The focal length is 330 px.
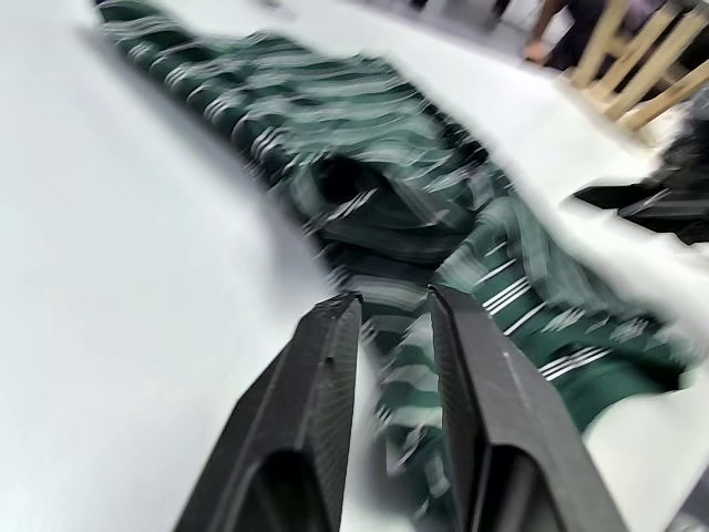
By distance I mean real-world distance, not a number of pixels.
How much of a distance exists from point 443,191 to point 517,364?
235 mm

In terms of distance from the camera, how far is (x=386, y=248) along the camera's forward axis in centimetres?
18.7

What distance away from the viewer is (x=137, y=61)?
8.83 inches

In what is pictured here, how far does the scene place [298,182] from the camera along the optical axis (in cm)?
19.3

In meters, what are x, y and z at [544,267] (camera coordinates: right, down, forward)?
(0.137, -0.013, 0.257)

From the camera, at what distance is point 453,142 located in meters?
0.35

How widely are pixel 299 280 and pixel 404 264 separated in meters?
0.06

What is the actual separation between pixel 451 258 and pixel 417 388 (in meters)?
0.10

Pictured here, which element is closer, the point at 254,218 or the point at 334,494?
the point at 334,494

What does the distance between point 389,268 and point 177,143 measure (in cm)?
15.3

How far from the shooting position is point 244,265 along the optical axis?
180 mm

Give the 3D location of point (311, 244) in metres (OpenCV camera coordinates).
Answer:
(-0.032, -0.025, 0.205)

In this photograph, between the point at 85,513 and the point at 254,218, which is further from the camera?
the point at 254,218

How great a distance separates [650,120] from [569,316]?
0.66m

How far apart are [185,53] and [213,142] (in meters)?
0.07

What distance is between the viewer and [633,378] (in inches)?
8.89

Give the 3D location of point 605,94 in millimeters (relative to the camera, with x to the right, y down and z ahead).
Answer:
(487, -385, 677)

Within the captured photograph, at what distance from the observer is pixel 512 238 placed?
264 mm

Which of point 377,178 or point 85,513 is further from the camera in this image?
point 377,178

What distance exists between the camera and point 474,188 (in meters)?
0.30

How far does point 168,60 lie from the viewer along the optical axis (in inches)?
8.92

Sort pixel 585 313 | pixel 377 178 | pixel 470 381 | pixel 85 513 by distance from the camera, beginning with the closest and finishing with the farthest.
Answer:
pixel 470 381, pixel 85 513, pixel 377 178, pixel 585 313

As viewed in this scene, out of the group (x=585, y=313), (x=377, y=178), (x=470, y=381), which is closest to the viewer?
(x=470, y=381)
